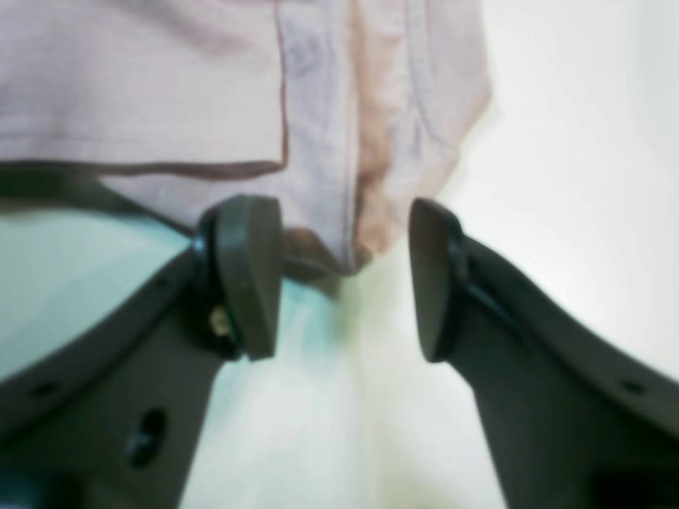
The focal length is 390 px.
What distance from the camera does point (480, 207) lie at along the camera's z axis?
149 mm

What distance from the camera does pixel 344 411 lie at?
0.496 ft

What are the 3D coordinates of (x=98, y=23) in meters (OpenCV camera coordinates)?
(-0.084, -0.080, 0.135)

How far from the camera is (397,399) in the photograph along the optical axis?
0.499 ft

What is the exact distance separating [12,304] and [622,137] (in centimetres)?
24.3

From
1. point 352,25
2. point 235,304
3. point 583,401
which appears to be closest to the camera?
point 583,401

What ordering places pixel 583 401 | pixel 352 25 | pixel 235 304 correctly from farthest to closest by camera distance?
pixel 352 25 > pixel 235 304 > pixel 583 401

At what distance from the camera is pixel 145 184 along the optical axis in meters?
0.133

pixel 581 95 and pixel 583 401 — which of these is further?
pixel 581 95

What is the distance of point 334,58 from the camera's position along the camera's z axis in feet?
0.428

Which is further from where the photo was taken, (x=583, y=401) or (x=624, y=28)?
(x=624, y=28)

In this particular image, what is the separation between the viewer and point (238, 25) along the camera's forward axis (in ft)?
0.449

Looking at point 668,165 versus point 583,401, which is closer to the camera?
point 583,401

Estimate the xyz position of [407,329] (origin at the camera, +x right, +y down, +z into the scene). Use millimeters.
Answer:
(26, 29, 150)

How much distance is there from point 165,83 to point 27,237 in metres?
0.078

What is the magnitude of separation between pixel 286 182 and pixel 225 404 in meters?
0.088

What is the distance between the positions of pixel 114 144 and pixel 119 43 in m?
0.037

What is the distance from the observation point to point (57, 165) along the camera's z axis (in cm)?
13.0

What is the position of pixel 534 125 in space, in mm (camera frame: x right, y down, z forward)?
(75, -50, 148)

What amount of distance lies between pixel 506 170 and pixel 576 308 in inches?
2.41

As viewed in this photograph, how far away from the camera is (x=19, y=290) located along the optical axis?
0.482 feet

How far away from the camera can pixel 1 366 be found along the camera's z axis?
14.8 cm
